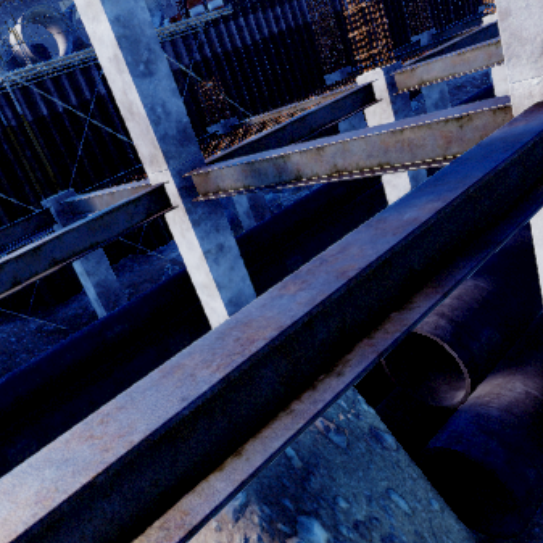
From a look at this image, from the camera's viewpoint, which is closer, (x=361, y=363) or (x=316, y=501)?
(x=361, y=363)

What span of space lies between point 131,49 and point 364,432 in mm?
5322

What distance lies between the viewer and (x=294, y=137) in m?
8.83

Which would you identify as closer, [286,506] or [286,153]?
[286,506]

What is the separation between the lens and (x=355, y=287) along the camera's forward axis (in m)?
2.20

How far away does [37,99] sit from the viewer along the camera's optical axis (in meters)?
14.6

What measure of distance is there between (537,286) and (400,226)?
14.1 feet

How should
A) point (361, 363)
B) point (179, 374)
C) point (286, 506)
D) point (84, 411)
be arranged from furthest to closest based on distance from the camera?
point (84, 411) > point (286, 506) > point (361, 363) > point (179, 374)

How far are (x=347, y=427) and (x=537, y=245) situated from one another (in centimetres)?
206

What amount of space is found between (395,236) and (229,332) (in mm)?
831

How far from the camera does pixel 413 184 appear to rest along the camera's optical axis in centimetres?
1064

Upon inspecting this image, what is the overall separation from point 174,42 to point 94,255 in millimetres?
9764

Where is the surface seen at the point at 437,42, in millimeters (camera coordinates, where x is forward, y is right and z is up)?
(14482, 4246, 5944)

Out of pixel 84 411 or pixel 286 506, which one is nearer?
pixel 286 506

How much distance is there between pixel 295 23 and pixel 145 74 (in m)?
16.7

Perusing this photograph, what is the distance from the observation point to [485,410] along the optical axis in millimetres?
4893

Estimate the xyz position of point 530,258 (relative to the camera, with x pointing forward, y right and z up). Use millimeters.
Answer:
(6065, 2823, 115)

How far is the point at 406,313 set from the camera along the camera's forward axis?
7.63 feet

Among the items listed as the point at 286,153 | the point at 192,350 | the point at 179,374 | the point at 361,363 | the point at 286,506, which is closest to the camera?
the point at 179,374

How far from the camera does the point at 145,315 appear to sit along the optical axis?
368 inches

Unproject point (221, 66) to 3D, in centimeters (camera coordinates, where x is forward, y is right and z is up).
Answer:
(1899, -191, 732)

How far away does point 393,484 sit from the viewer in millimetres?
4457

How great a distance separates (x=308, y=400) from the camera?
1947 millimetres
